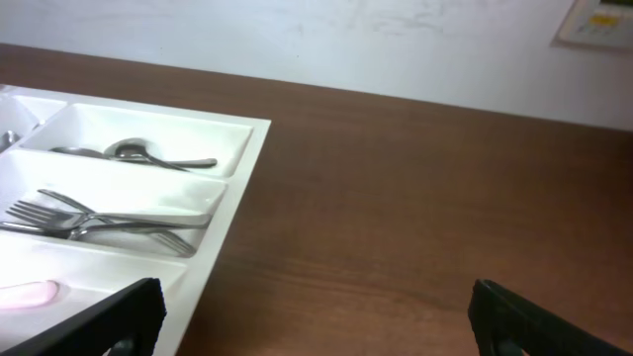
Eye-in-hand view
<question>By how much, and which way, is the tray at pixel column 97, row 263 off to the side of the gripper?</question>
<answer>182 mm left</answer>
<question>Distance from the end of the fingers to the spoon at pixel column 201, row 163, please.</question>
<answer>353 mm</answer>
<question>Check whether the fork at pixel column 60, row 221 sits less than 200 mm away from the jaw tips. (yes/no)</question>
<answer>No</answer>
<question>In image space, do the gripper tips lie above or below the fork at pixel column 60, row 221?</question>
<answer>Below</answer>
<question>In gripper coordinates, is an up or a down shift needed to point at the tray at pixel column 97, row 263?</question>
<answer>Down</answer>
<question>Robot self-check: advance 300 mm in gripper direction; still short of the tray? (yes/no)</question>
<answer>No</answer>
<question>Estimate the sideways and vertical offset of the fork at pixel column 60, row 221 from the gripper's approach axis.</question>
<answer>263 mm left, then 107 mm down</answer>
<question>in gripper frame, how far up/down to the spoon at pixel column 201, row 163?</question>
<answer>85 mm down</answer>
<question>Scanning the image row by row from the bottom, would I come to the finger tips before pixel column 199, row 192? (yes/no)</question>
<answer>Yes</answer>
